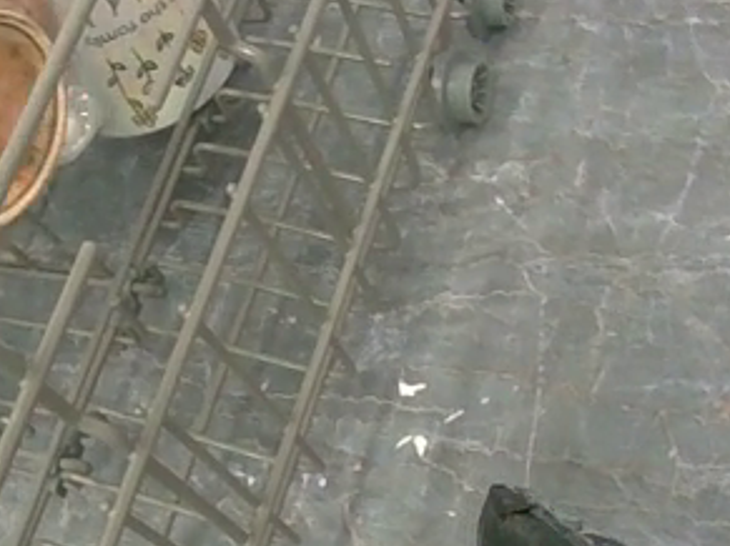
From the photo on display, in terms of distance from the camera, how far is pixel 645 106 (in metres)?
0.484

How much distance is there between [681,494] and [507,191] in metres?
0.149

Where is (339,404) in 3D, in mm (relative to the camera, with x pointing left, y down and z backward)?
(12, 55, -455)

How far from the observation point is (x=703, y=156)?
46.5 centimetres

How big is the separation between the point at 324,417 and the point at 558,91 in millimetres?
176

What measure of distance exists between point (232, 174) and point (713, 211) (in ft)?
0.705

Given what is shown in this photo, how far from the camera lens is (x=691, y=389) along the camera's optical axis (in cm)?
41.9

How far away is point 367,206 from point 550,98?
11.9cm

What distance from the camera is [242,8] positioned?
0.575 meters

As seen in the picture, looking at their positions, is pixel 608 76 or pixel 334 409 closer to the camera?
pixel 334 409

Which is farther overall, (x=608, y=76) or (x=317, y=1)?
(x=608, y=76)

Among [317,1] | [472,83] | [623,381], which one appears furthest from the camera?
[472,83]

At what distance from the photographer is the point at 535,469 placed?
0.419 meters

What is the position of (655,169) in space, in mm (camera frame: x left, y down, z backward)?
(-114, -40, -468)

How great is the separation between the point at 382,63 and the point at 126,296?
0.157 metres

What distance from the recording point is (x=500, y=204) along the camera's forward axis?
48.1 cm

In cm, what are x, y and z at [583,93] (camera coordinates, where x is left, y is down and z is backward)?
(-9.0, -7.5, -49.7)

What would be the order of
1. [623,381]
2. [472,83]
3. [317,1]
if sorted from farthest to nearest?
[472,83]
[623,381]
[317,1]

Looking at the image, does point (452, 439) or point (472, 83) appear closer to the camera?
point (452, 439)

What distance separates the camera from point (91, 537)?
0.455 m

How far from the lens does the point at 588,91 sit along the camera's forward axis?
49.7cm

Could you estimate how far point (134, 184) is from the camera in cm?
54.8

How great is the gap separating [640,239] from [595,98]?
7.3 centimetres
